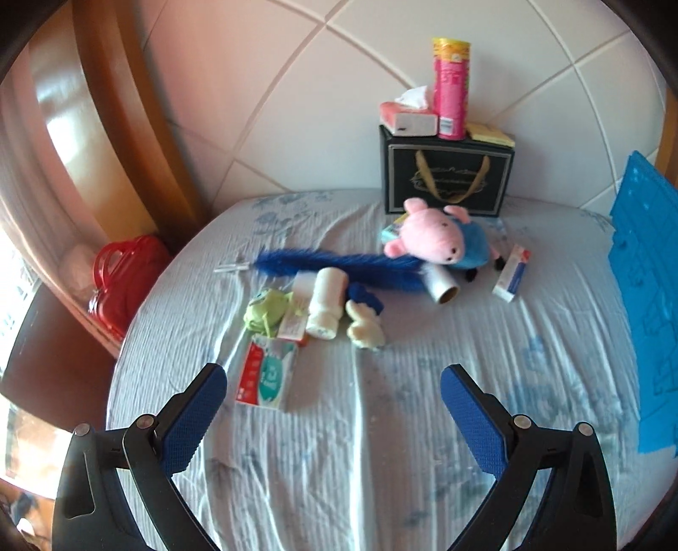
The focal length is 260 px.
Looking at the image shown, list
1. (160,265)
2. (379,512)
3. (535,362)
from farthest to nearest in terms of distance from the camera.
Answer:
(160,265), (535,362), (379,512)

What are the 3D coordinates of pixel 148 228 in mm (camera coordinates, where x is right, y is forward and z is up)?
(-562, 631, 185)

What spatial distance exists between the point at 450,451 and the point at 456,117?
1.762 ft

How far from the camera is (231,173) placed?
2.132 ft

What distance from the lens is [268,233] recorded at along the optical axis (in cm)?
58.0

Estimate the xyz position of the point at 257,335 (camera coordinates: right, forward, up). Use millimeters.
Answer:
(-120, 393, -72)

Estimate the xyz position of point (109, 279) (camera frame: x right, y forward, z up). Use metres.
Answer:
(-0.586, 0.496, 0.026)

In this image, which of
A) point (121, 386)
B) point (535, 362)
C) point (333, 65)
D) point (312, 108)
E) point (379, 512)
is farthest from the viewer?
point (312, 108)

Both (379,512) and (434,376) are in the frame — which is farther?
(434,376)

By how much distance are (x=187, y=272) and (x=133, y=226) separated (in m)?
0.342

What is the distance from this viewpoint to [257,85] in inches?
17.66

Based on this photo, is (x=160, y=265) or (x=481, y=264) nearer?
(x=481, y=264)

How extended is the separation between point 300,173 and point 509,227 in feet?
1.774

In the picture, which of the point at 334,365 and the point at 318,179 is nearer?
the point at 334,365

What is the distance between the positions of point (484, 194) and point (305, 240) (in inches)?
16.03

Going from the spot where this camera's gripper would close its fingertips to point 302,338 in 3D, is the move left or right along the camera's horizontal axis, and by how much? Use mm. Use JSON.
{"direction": "left", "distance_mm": 47}

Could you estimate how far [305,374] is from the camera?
366 millimetres

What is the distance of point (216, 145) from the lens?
1.895ft

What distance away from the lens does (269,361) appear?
0.364 metres

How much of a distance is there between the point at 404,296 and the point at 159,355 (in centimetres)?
46.7

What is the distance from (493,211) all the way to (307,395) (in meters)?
0.551

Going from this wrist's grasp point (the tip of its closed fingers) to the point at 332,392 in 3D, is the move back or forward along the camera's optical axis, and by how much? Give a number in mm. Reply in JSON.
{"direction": "forward", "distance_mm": 214}

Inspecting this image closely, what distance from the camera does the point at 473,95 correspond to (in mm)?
400

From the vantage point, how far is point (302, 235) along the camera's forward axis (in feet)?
1.826

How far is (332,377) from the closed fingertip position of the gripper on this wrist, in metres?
0.246

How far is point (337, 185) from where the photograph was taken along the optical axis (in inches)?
25.97

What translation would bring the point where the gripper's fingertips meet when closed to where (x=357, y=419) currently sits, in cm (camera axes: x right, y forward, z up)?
(3.0, 18.4, -13.6)
